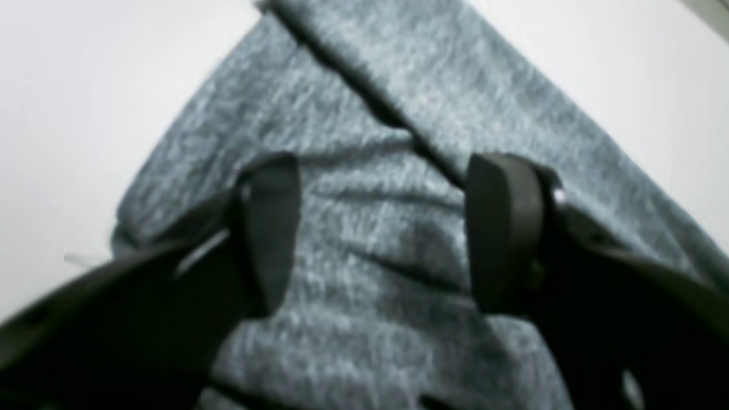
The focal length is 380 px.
- distance from camera to the spot at <647, 17>: 21.9 cm
- distance from camera to the spot at <504, 301>: 8.8 cm
- distance from camera to the spot at <719, 51>: 23.9 cm
- distance from camera to the spot at <657, 34>: 21.7 cm
- distance from camera to the spot at <727, 24>: 25.5 cm
- distance from camera to the spot at <681, 18>: 23.4 cm
- the spot at <583, 15> camera distance: 19.7 cm
